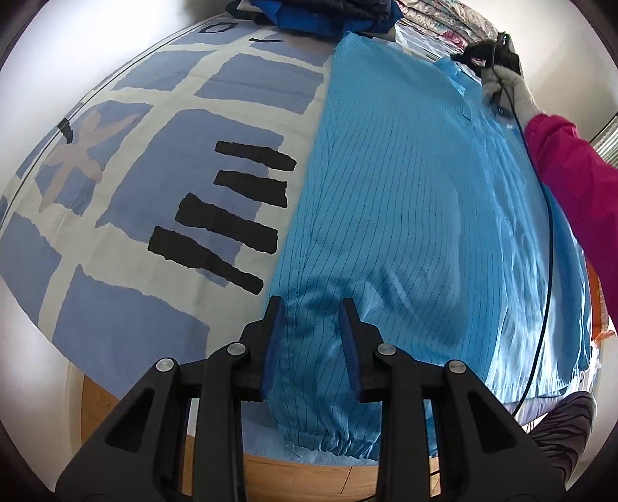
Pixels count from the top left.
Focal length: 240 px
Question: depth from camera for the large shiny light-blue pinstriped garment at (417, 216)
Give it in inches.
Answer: 6.4 inches

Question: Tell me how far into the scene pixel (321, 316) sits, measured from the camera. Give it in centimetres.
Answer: 12.1 centimetres

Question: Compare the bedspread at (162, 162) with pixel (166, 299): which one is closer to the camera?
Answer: pixel (166, 299)

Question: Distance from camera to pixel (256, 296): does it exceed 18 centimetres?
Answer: no

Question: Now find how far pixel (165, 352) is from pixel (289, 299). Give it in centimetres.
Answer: 7.8 centimetres

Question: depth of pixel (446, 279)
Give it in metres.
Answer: 0.145 metres

